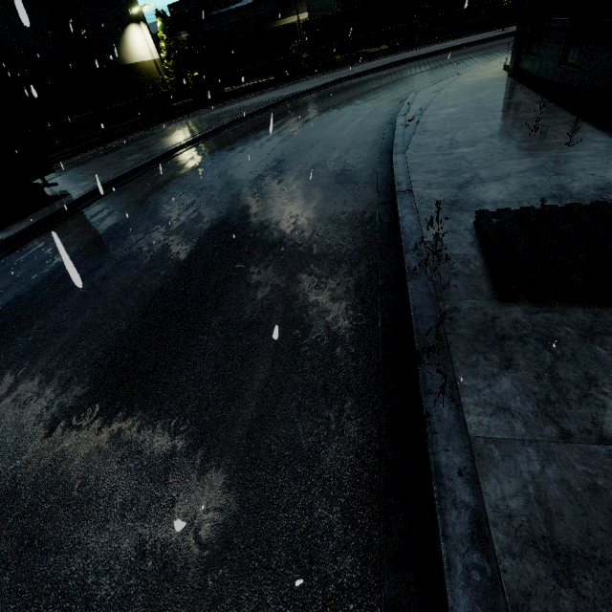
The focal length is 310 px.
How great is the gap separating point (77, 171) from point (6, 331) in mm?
13734

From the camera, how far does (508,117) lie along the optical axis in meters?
8.70

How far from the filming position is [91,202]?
11.5m

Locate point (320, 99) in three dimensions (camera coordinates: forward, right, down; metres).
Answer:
(19.55, 0.95, -13.16)

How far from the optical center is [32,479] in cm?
334

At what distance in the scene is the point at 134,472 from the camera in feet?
10.4

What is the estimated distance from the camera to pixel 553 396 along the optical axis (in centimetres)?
266

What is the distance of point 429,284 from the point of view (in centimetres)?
402

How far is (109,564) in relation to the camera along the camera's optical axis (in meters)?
2.60

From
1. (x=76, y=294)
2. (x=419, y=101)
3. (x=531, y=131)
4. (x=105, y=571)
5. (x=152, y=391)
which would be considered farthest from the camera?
(x=419, y=101)

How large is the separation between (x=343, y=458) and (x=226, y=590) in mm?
1324

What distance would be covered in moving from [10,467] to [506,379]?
5.43 m

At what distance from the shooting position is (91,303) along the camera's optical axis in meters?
5.94

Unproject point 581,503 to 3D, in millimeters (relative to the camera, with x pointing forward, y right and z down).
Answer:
(2092, 1886, 1350)

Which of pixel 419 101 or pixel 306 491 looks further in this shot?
pixel 419 101

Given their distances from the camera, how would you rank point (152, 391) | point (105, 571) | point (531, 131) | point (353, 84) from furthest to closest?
1. point (353, 84)
2. point (531, 131)
3. point (152, 391)
4. point (105, 571)

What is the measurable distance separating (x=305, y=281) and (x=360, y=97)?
17.2 meters

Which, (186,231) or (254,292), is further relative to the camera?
(186,231)

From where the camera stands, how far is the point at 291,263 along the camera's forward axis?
5625mm

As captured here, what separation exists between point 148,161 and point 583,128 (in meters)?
15.6

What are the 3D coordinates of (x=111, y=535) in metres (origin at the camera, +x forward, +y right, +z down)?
(2.77, -1.76, 2.07)

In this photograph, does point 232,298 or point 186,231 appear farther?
point 186,231

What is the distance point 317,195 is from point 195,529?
7123 mm
